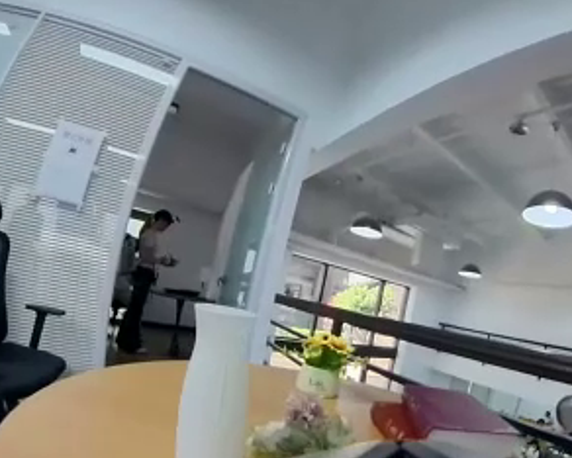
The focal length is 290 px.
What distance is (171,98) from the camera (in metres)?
1.983

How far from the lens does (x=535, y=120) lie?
244.8 cm

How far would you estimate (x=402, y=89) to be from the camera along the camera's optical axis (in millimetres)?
1574

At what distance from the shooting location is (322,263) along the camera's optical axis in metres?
5.270

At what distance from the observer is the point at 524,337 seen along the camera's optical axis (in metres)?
4.157

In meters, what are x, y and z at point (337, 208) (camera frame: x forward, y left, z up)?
(5.415, -0.912, 0.387)

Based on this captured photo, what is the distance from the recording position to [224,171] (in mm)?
4739

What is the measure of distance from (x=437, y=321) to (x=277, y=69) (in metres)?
5.510

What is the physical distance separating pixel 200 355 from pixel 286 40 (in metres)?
2.552

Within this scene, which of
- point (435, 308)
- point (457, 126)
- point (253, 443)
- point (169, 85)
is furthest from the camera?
point (435, 308)

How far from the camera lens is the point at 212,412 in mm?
304

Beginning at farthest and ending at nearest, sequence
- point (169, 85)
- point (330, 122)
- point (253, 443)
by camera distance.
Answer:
point (330, 122)
point (169, 85)
point (253, 443)

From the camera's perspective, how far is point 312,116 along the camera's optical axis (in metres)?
2.341

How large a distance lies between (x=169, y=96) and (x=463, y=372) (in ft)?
20.718

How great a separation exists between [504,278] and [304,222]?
4236mm

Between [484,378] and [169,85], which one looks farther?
[484,378]

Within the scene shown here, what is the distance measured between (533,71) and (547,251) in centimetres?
532.9

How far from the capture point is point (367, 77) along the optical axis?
212.0 centimetres

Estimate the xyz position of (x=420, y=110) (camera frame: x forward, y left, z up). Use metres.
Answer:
(1.502, -0.677, 0.679)

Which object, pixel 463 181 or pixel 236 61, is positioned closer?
pixel 236 61

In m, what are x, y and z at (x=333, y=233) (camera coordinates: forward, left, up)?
(5.353, -0.840, -0.074)

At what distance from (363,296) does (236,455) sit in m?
5.470

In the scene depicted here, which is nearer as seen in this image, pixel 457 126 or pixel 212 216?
pixel 457 126
